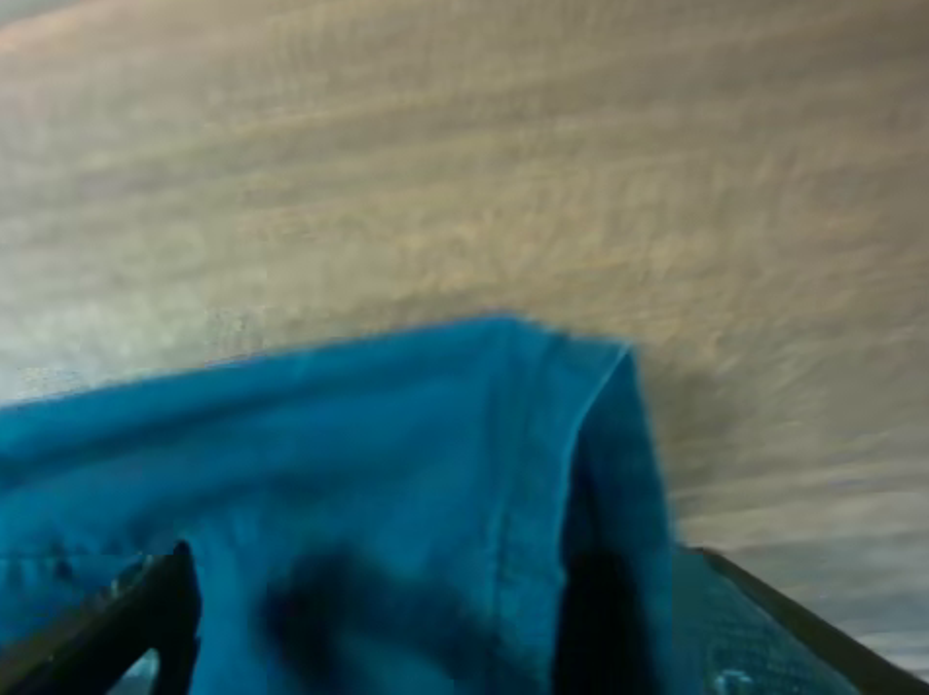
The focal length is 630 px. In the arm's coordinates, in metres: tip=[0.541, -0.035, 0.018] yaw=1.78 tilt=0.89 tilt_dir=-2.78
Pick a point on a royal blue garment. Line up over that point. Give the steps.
Royal blue garment: pixel (396, 472)
Going straight down, the gripper lands at: (473, 588)
Offset right in the picture ≈ -0.016 m
Offset up in the picture ≈ 0.023 m
Picture right, in the arm's axes = (cos(yaw), sin(yaw)) = (cos(1.78), sin(1.78)) = (-0.208, 0.978)
Picture up, in the arm's axes = (-sin(yaw), cos(yaw)) = (-0.978, -0.208)
Move = offset right × picture right + offset up × picture up = -0.016 × (-0.208, 0.978) + 0.023 × (-0.978, -0.208) = (-0.019, -0.020) m
New position = tip + move = (0.541, -0.035) + (-0.019, -0.020) = (0.522, -0.055) m
Distance to move = √((-0.019)² + (-0.020)²) = 0.028 m
Lined up before moving (within 0.02 m)? 0.028 ≥ 0.02, so no
